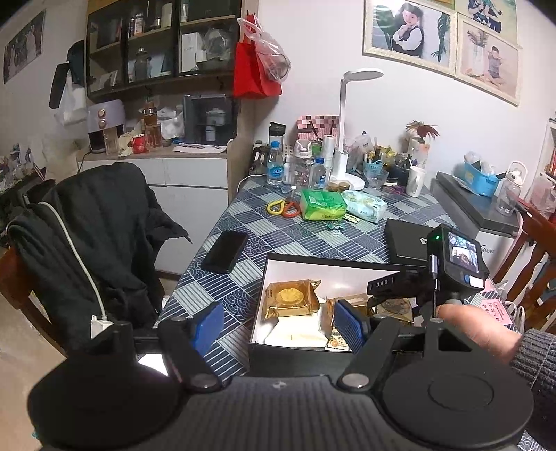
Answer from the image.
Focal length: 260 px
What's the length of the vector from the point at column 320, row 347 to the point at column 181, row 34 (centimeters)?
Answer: 134.9 cm
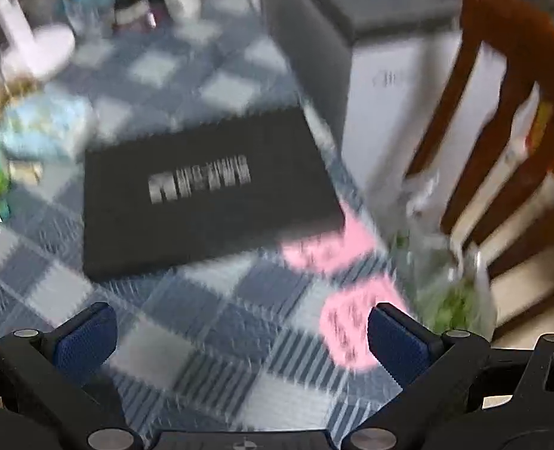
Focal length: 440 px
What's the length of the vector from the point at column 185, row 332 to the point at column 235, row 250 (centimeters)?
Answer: 11.5 cm
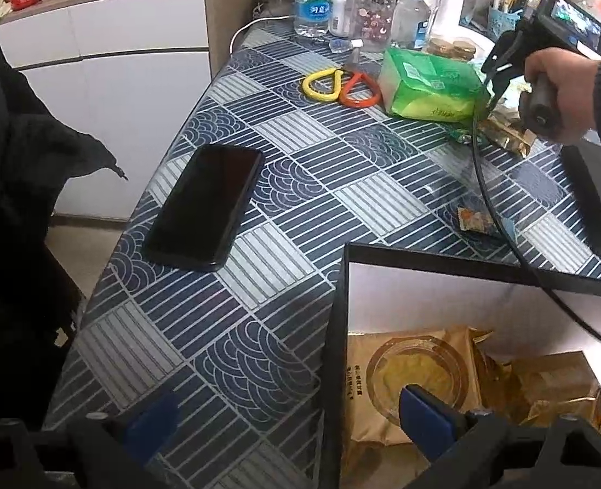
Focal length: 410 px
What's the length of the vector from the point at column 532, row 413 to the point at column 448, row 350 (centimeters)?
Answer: 8.2 cm
